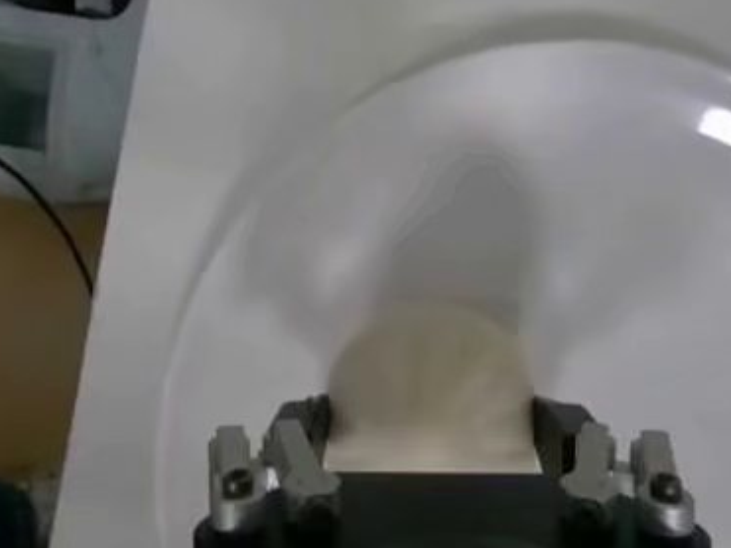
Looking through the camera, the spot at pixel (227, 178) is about 268 mm away.
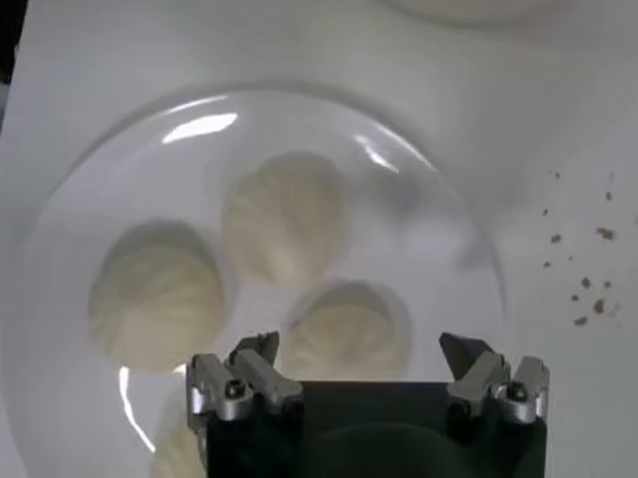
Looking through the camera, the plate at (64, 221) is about 280 mm away.
